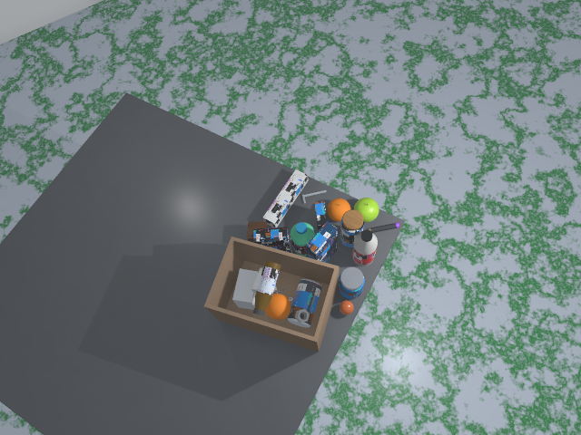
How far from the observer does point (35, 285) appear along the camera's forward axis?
144.3 cm

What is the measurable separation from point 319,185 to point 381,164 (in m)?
1.120

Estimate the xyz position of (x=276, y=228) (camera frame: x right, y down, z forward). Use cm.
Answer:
(-3.8, 3.1, 126.9)

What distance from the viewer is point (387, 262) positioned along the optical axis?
2309 mm

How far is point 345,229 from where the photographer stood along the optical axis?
129.7cm

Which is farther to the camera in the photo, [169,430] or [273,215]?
[273,215]

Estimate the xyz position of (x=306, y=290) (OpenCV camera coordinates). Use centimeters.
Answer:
(4.4, 20.1, 129.6)

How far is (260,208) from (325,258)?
27.6 centimetres

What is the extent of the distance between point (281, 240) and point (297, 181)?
10.91 inches

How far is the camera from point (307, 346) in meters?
1.270

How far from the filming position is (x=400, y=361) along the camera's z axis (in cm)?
211.9

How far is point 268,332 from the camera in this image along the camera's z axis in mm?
1253

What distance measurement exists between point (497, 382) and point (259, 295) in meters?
1.390

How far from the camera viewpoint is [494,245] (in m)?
2.299

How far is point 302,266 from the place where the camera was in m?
1.284

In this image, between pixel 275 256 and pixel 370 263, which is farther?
pixel 370 263

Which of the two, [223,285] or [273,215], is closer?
[223,285]

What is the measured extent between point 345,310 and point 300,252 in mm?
213

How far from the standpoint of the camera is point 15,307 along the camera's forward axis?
4.659 feet

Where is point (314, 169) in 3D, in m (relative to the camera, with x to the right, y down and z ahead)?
(0.131, -0.259, 2.553)

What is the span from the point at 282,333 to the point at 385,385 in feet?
3.563
